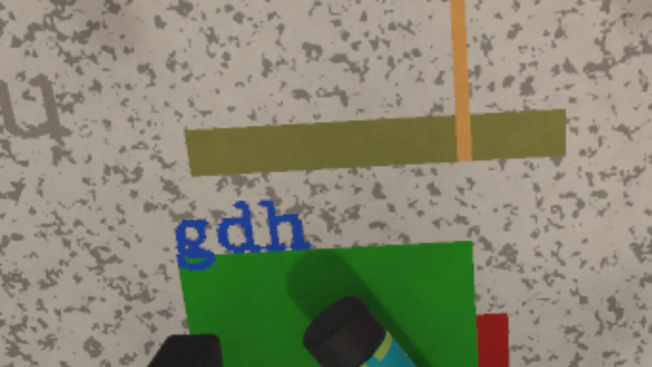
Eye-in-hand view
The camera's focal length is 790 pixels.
Q: Report the depth value at point x=253, y=90.
A: 18 centimetres
Q: Tell me the distance between the camera and point x=215, y=121.
A: 19 centimetres
Q: Along the viewing direction, how far away is point x=561, y=100?
A: 17 centimetres
Q: distance camera point x=555, y=75
A: 17 centimetres
Q: Camera distance of point x=614, y=260?
A: 19 centimetres
Q: For this image, determine the depth of point x=381, y=182.
A: 19 centimetres
